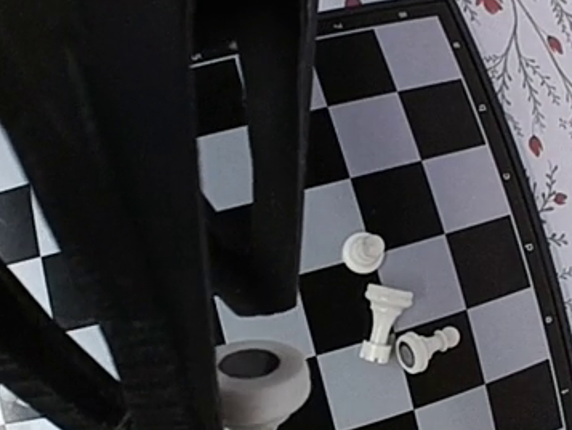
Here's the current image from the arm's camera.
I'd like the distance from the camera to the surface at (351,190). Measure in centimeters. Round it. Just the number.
22

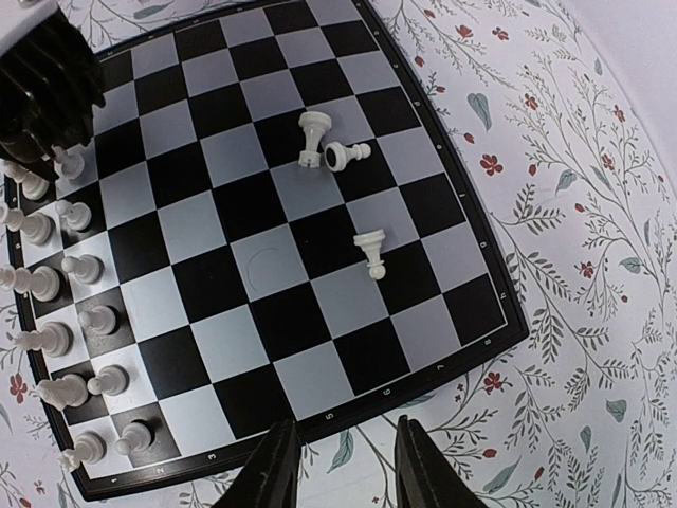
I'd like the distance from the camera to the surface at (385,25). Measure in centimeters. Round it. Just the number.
24

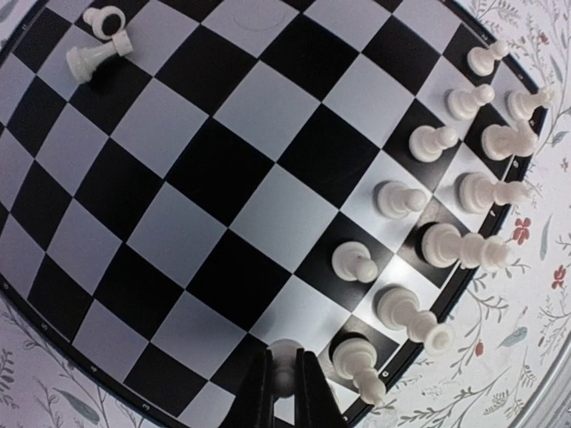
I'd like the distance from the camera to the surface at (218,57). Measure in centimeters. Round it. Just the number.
11

